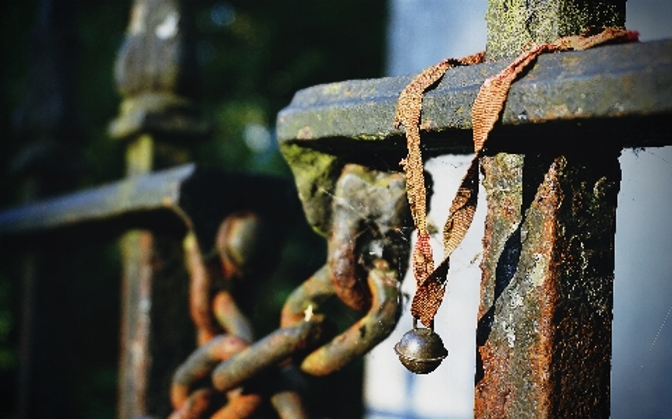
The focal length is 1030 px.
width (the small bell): 12 millimetres.
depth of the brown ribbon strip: 282 millimetres.
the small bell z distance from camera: 282 millimetres.
